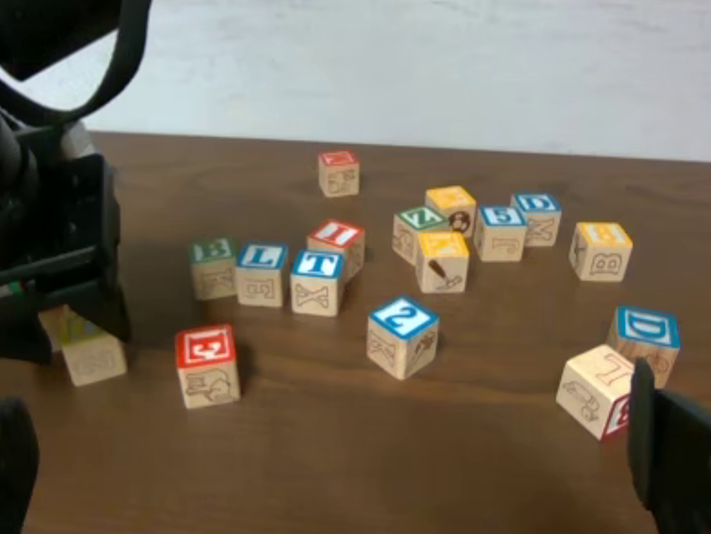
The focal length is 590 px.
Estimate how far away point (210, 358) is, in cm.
30.7
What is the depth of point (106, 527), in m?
0.259
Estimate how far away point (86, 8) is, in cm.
21.9
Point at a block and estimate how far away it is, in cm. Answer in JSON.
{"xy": [403, 323], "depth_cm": 32.7}
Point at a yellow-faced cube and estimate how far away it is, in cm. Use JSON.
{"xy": [440, 261], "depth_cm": 39.0}
